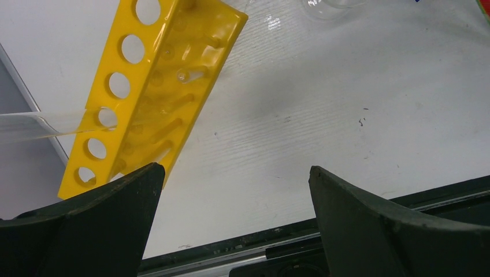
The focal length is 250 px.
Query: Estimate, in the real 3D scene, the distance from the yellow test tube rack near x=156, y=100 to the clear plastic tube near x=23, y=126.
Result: Roughly 0.128 meters
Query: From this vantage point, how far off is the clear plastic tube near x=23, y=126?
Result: Roughly 0.160 meters
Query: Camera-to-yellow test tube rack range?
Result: Roughly 0.274 meters
